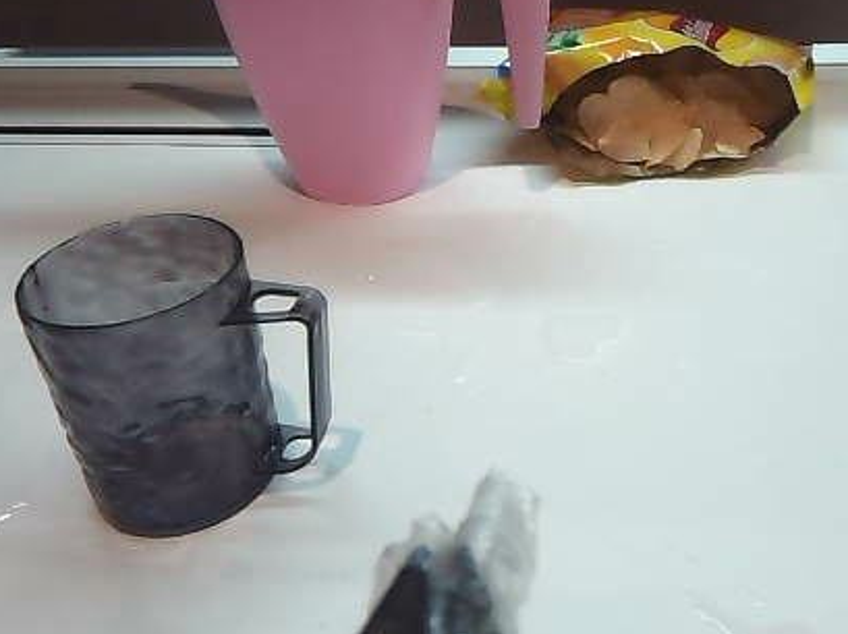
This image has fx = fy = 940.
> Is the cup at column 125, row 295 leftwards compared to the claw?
Yep.
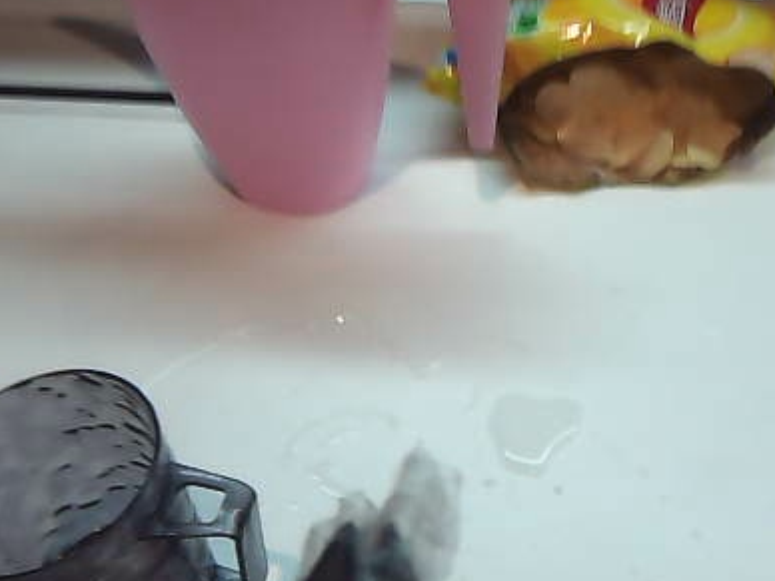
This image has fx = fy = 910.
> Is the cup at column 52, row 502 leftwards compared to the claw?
Yep.
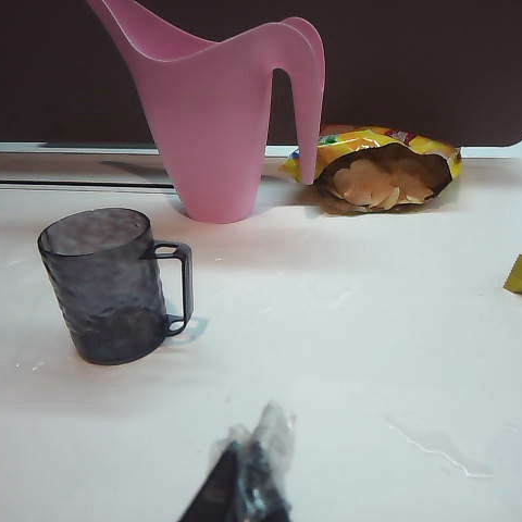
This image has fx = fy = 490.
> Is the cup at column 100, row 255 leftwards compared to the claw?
Yep.
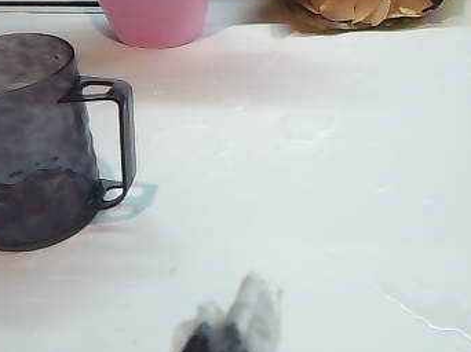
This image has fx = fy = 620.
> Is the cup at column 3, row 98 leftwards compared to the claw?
Yep.
